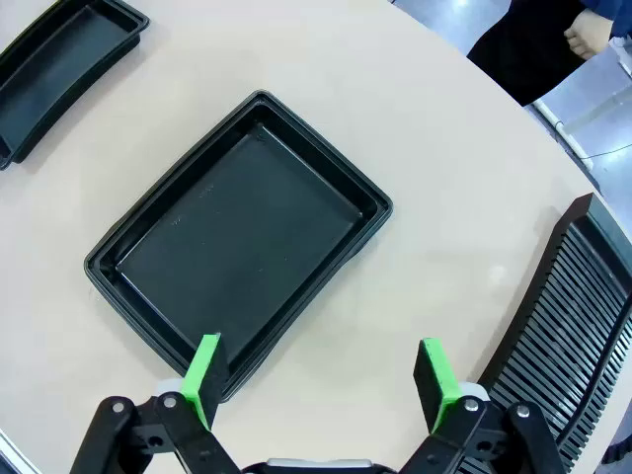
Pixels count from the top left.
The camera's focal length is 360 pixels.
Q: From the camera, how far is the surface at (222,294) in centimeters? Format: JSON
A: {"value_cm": 25.3}
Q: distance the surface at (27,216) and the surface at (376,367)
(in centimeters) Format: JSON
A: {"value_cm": 32.5}
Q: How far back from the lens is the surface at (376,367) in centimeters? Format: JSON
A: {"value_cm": 26.3}
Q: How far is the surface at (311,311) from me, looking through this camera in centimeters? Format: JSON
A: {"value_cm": 26.2}
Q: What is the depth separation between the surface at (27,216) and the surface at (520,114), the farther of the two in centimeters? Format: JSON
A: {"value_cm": 9.6}
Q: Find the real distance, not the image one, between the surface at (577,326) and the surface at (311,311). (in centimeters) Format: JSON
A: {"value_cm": 26.8}
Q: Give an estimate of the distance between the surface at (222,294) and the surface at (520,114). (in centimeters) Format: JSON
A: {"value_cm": 35.8}
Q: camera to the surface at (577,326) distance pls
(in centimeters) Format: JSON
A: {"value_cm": 28.0}
